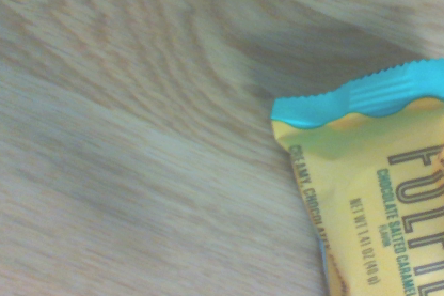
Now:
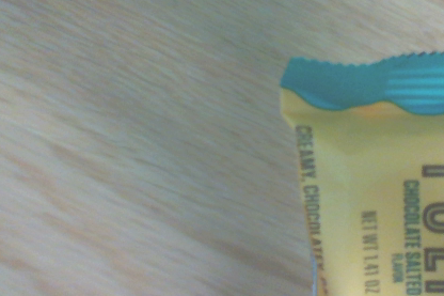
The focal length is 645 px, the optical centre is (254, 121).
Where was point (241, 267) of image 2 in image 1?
out of view
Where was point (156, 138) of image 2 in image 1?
out of view
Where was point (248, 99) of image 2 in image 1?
out of view
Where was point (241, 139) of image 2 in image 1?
out of view
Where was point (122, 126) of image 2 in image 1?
out of view
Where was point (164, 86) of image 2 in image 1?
out of view
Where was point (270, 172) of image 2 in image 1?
out of view
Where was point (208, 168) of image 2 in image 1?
out of view
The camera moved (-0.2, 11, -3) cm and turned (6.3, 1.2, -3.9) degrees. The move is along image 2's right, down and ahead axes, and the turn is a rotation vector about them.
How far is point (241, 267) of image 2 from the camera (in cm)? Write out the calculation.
Same point in image 1: out of view, so can't triangulate
Depth by eye ≈ 20.4 cm
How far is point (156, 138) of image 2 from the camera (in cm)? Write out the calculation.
Same point in image 1: out of view, so can't triangulate
Depth by eye ≈ 20.5 cm
